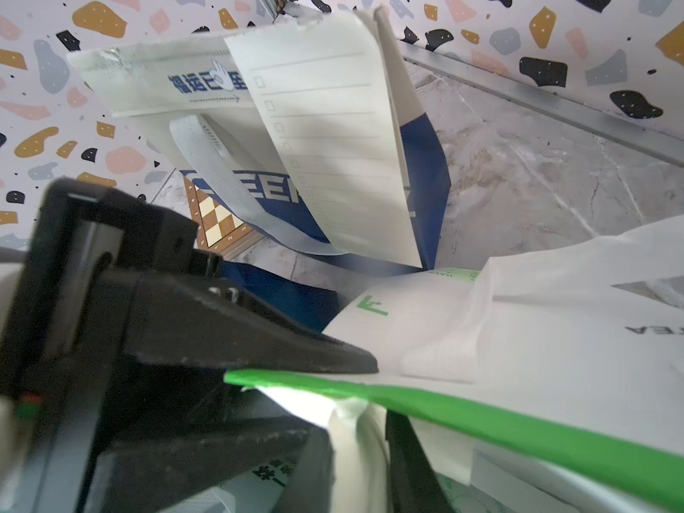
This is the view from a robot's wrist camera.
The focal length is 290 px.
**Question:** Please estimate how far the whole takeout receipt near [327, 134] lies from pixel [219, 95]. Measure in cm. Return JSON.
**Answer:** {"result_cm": 6.7}

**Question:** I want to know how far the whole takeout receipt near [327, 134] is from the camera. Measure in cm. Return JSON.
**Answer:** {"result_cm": 13.6}

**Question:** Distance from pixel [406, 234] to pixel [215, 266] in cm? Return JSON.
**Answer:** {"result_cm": 10.0}

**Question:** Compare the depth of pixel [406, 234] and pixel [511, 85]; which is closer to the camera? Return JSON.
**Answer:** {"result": "pixel [406, 234]"}

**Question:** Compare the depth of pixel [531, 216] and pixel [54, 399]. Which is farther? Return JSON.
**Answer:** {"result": "pixel [531, 216]"}

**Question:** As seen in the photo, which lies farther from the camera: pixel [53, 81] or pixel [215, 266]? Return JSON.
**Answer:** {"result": "pixel [53, 81]"}

